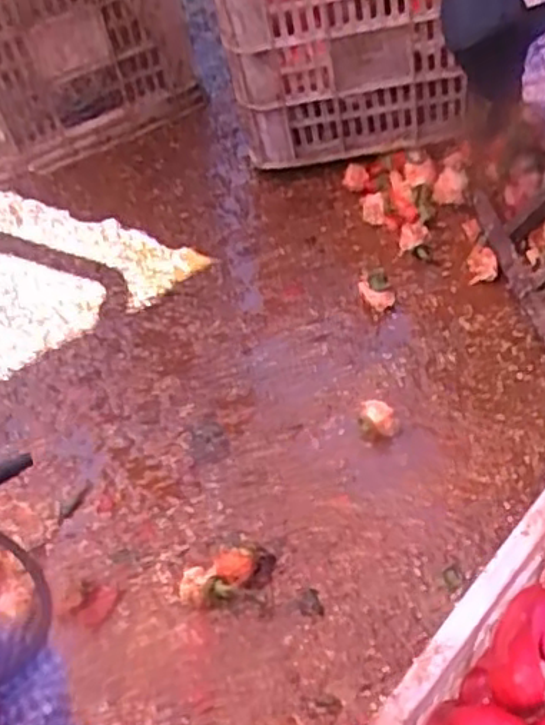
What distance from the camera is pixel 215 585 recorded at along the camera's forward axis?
822 mm

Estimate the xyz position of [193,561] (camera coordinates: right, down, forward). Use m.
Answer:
(-0.079, 0.203, 0.852)

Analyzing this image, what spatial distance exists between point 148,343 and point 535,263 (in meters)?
0.480

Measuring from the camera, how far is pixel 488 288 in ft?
3.430

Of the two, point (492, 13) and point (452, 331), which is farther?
point (452, 331)

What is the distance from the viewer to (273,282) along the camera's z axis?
109.0 cm

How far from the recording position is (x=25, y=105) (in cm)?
121.5

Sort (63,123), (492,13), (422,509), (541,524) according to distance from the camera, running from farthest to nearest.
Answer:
(63,123), (422,509), (492,13), (541,524)

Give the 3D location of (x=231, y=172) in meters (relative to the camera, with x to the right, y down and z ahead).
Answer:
(-0.055, -0.261, 1.216)

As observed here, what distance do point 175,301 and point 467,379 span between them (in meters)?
0.381

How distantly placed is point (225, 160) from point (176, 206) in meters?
0.120

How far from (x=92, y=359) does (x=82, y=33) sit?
0.449 meters

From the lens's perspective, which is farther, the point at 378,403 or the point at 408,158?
the point at 408,158

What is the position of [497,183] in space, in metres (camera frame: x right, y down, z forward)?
(0.294, -0.231, 1.105)

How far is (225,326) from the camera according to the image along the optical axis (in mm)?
1057

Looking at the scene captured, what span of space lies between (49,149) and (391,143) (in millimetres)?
486

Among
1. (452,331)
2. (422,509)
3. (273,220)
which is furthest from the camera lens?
(273,220)

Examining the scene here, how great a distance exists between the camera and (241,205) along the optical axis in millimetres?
1177

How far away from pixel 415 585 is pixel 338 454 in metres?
0.178

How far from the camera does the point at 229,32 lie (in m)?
1.052

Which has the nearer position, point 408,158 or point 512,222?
point 512,222

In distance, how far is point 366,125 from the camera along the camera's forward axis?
1144mm

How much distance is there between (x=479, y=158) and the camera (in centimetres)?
114.9
